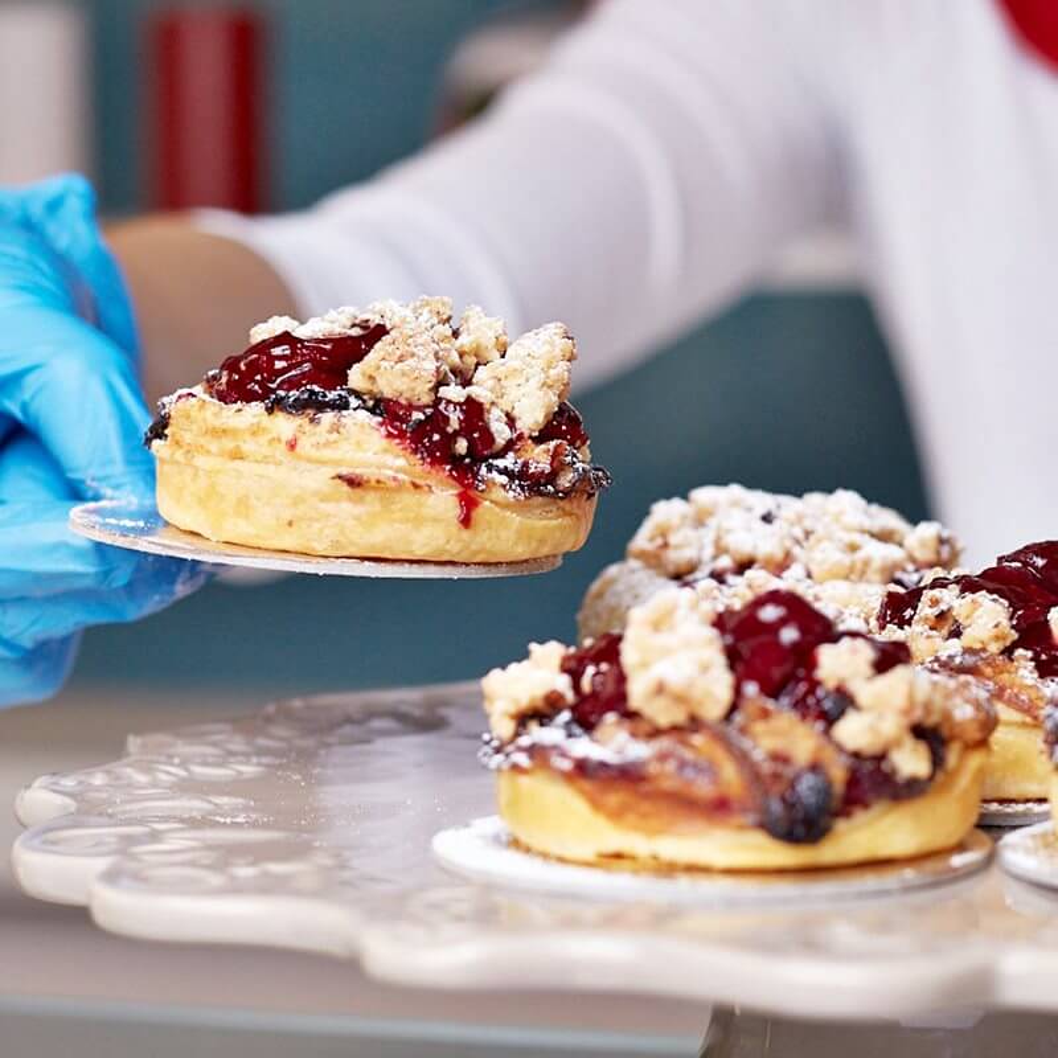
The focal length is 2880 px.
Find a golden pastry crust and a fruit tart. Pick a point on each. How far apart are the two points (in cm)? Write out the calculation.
Golden pastry crust: at (739, 847), depth ≈ 51.3 cm
Fruit tart: at (735, 741), depth ≈ 51.3 cm
Difference across the image ≈ 1.9 cm
Depth difference = 51.3 - 51.3 = 0.0 cm
Distance = √(difference across the image² + depth difference²) = √(1.9² + 0.0²) = 1.9 cm
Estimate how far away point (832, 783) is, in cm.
51.2
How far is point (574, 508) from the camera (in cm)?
64.0
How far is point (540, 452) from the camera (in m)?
0.628
